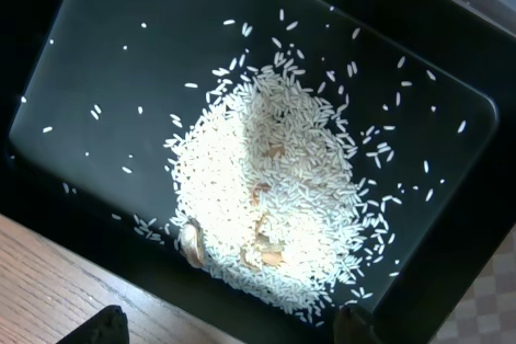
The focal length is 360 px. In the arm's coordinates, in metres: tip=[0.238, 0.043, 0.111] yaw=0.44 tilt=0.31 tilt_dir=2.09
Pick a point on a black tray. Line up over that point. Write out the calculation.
Black tray: pixel (508, 157)
Going straight down, the gripper lands at: (232, 225)
Gap right in the picture: about 0.147 m
Gap up in the picture: about 0.042 m
Picture right, in the arm's axes = (cos(yaw), sin(yaw)) = (cos(0.44), sin(0.44)) = (0.905, 0.426)
Picture up, in the arm's axes = (-sin(yaw), cos(yaw)) = (-0.426, 0.905)
Move = gap right * picture right + gap up * picture up = 0.147 * (0.905, 0.426) + 0.042 * (-0.426, 0.905) = (0.115, 0.101) m
Target = tip + move = (0.238, 0.043) + (0.115, 0.101) = (0.353, 0.144) m
Distance to move = sqrt(0.115^2 + 0.101^2) = 0.153 m
Lined up before moving (within 0.02 m)? 0.153 >= 0.02, so no
